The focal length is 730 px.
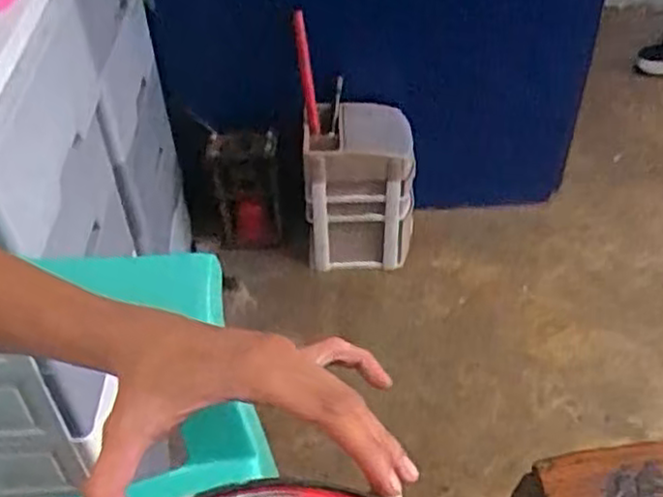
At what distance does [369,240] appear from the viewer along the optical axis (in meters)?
1.414

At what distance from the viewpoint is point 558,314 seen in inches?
53.59

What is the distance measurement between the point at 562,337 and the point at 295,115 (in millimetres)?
630

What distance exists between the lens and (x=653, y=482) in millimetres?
588

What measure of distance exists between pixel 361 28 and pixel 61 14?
1.852 feet

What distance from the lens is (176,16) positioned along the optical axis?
1386mm

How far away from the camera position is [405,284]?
140.4cm

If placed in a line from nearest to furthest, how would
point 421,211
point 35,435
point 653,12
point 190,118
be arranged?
1. point 35,435
2. point 190,118
3. point 421,211
4. point 653,12

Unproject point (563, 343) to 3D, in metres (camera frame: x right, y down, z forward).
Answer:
(0.423, 0.174, 1.305)

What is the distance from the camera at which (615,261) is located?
1.478 meters

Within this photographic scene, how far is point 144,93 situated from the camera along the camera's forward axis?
1.204 meters

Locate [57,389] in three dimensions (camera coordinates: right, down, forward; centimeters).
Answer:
(-30.0, 15.5, 81.7)

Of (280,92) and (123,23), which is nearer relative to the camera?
(123,23)

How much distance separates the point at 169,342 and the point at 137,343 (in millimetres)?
19

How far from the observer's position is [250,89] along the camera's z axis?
134.0cm

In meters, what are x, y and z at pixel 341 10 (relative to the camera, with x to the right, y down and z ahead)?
(0.017, -0.403, 1.256)

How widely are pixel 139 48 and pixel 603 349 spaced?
94.5cm

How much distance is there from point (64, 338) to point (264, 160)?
966 millimetres

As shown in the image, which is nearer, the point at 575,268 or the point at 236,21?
the point at 236,21

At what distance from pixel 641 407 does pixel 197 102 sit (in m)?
0.975

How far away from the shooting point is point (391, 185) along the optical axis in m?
1.310

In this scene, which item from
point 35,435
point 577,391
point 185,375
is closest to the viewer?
point 185,375
